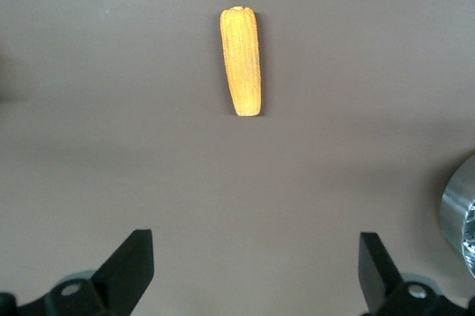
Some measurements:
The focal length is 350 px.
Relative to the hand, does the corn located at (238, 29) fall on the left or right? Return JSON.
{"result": "left"}
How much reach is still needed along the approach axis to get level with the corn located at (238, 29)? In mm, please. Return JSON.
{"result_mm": 330}
